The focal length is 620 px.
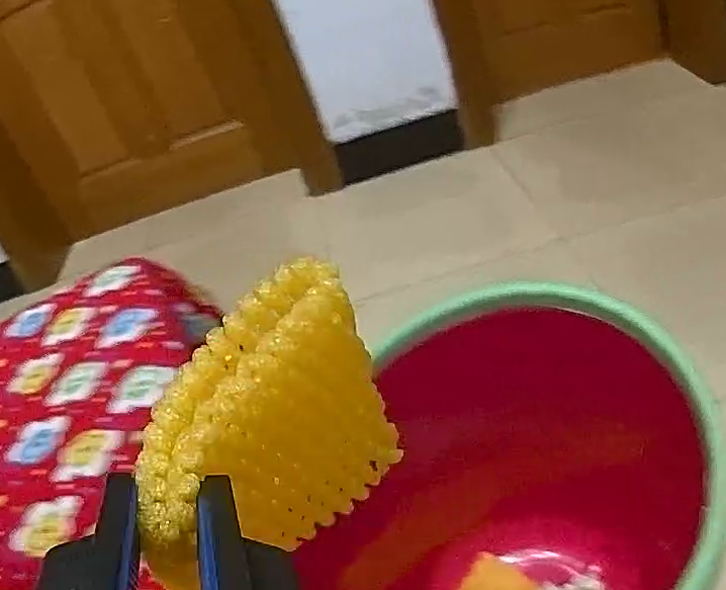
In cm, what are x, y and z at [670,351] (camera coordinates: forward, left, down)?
(29.1, -16.0, 2.5)

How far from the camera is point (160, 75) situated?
5.224ft

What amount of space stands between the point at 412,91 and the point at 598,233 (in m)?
0.598

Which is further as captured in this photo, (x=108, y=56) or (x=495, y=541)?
(x=108, y=56)

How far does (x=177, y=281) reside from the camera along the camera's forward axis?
510 mm

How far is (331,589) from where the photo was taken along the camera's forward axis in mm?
364

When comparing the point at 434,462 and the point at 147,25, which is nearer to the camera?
the point at 434,462

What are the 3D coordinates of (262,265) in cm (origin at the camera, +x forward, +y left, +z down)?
(147.0, 23.7, -6.9)

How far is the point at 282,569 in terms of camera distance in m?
0.090

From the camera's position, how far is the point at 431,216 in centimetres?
146.5

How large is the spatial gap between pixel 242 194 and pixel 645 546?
155.3 cm

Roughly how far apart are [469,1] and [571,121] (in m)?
0.444

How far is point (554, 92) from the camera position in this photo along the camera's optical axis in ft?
5.912

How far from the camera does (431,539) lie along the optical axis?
0.461 metres

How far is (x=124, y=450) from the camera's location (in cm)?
30.2

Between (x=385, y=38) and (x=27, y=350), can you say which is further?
(x=385, y=38)

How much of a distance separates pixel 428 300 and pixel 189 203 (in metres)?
0.922

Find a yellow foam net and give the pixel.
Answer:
(269, 417)
